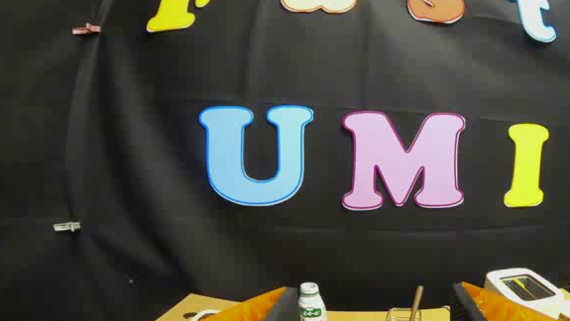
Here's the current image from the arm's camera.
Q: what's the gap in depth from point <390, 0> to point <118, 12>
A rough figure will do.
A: about 18 centimetres
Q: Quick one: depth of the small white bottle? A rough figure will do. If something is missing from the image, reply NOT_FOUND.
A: about 60 centimetres
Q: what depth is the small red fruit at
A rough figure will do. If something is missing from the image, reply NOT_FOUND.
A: NOT_FOUND
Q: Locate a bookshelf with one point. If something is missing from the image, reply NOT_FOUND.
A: NOT_FOUND
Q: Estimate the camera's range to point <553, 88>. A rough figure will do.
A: about 72 centimetres
